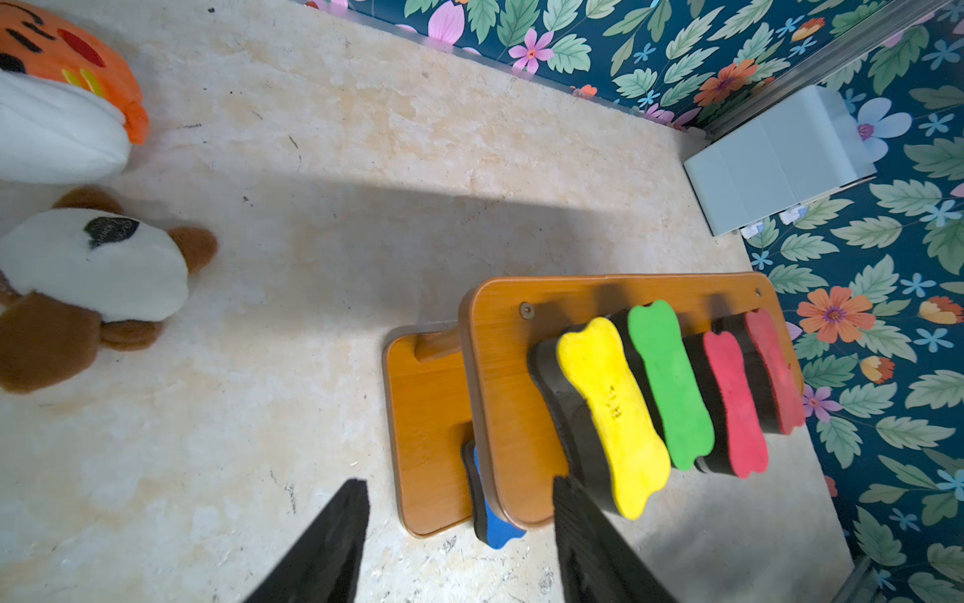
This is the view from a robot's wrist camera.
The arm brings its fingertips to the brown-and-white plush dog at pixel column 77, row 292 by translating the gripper 7.8 inches to the left, 0.6 inches up and 3.6 inches forward.
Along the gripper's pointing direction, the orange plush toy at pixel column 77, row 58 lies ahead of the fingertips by 6.0 inches.
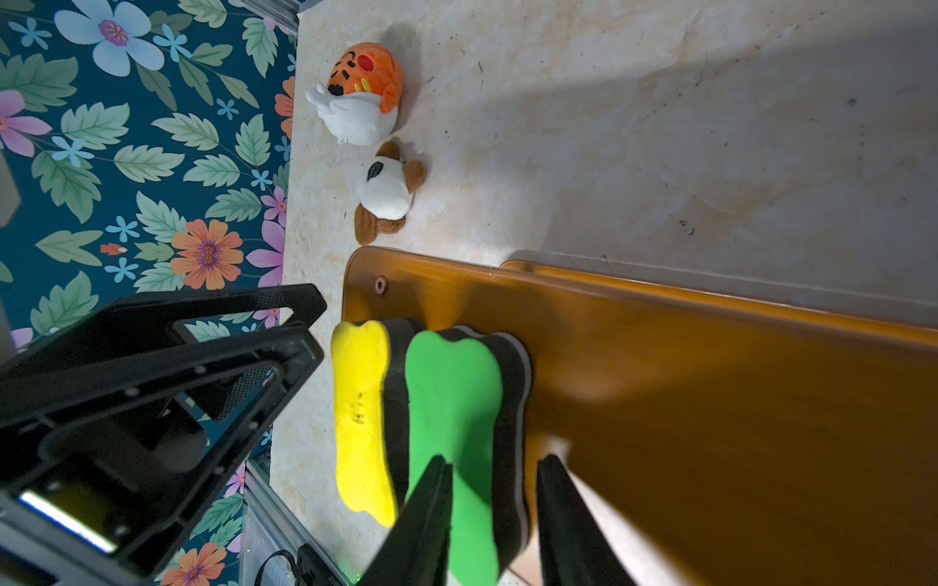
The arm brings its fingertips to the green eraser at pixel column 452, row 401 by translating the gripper 0.4 inches to the left, 0.5 inches up and 0.5 inches forward.
